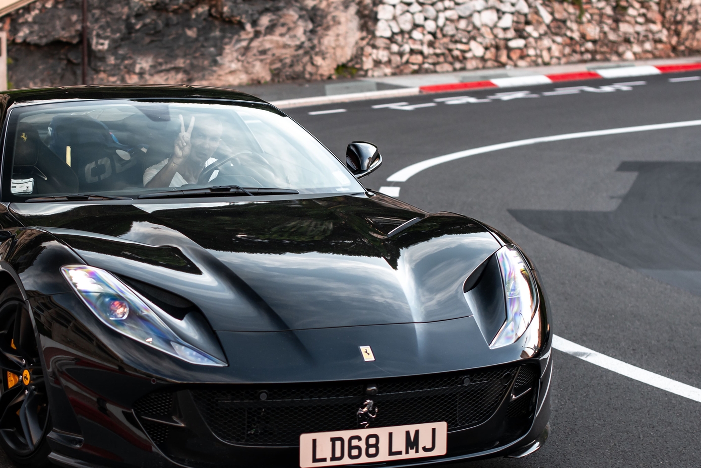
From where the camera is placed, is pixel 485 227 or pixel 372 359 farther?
pixel 485 227

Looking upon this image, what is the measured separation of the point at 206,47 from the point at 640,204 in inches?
487

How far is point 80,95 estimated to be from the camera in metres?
5.68

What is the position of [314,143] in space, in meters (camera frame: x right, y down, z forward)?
(-0.17, -0.43, 5.91)

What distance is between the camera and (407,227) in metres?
4.96

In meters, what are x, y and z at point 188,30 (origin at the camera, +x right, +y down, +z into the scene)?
(-2.88, -3.61, 22.14)

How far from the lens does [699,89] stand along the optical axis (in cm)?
2170

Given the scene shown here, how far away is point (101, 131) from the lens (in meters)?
5.40

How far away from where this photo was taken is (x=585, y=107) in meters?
19.2

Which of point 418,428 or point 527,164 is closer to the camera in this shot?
point 418,428

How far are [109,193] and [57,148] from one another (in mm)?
350

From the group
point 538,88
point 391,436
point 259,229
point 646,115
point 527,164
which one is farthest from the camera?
point 538,88

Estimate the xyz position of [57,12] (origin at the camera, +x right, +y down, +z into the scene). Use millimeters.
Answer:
(-4872, -3698, 20629)

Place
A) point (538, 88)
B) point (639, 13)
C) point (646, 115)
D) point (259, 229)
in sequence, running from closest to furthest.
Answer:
point (259, 229)
point (646, 115)
point (538, 88)
point (639, 13)

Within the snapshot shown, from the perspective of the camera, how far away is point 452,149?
48.4ft

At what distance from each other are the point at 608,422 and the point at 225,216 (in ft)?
5.95

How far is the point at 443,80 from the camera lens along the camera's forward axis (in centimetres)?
2365

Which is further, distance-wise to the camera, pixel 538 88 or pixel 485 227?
pixel 538 88

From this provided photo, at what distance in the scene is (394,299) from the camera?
4.26m

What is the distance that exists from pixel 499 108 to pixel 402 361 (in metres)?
15.6

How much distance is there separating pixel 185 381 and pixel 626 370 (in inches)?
116

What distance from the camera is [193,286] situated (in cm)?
412

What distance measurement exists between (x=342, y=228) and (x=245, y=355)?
1.09 metres
